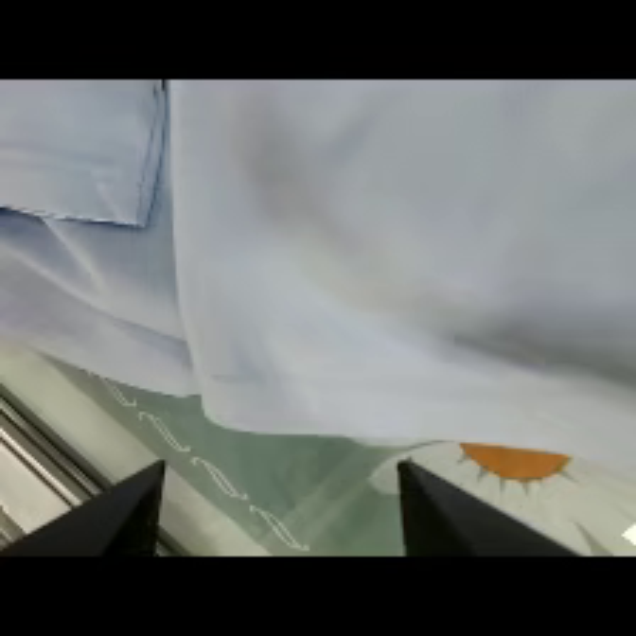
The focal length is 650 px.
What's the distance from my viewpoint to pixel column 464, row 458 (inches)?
Approximately 8.4 inches.
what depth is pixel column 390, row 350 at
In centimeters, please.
It's roughly 21.4 centimeters from the lens.
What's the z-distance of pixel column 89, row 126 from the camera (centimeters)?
Roughly 25.0 centimeters from the viewpoint.
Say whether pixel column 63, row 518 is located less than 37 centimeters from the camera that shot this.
yes
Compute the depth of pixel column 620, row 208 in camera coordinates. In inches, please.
Its depth is about 6.1 inches.
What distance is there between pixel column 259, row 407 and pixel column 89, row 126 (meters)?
Roughly 0.128 meters.
